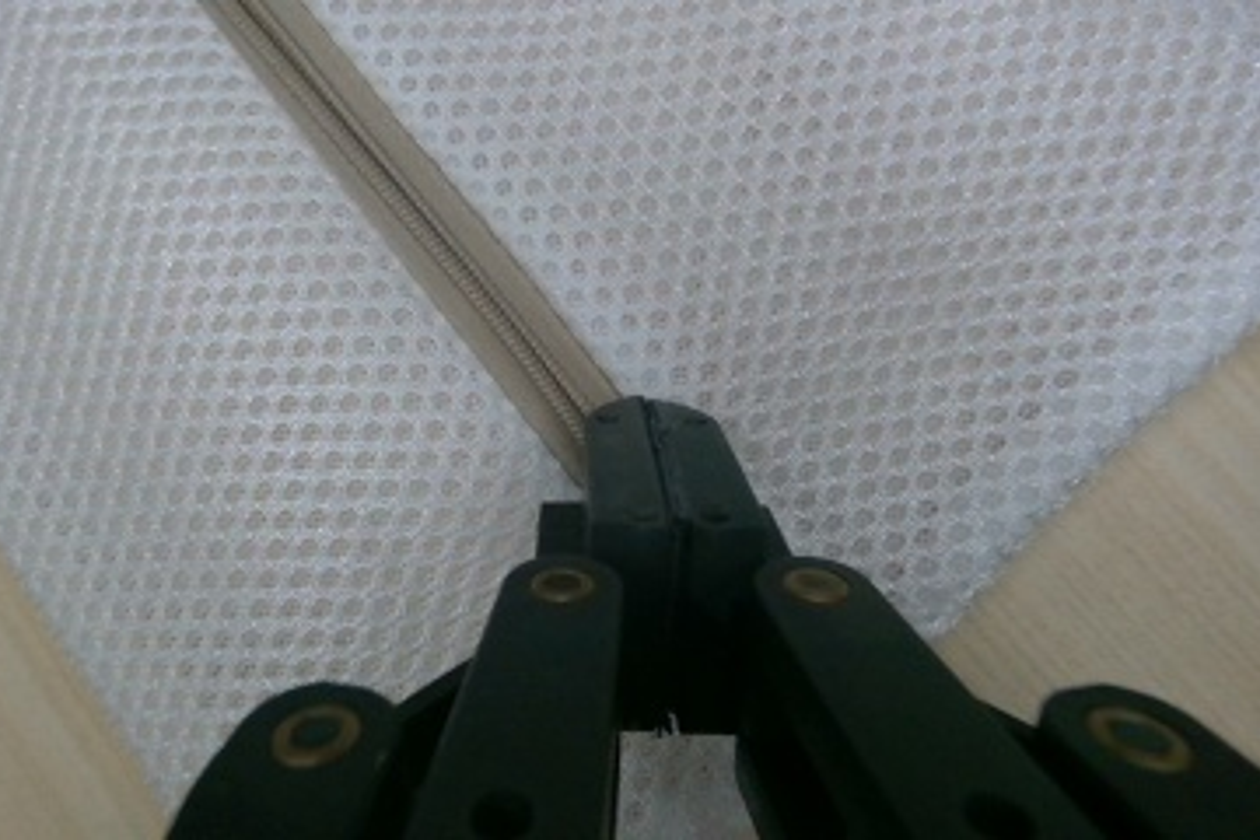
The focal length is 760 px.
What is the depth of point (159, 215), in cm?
12.4
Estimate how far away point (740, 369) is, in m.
0.118
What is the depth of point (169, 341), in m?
0.122
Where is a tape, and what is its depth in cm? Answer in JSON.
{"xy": [418, 211], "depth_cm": 12.1}
